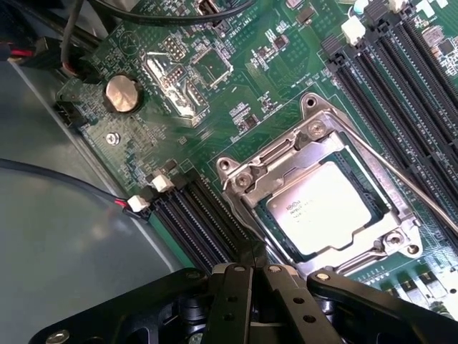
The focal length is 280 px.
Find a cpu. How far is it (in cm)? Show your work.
Location: (325, 208)
Opposite edges: (287, 236), (355, 189)
Span in pixels = √((355 - 287)² + (236 - 189)²) = 83 px
True span ≈ 4.3 cm
Distance = focal length · true span / span in pixels = 280 · 4.3 / 83 = 14.5 cm
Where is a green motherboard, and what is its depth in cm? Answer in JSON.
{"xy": [237, 79], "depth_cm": 14.8}
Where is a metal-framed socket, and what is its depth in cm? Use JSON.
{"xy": [247, 179], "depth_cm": 15.3}
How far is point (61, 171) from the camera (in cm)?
15.0
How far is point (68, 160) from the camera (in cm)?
15.9
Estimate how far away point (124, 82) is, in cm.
15.6
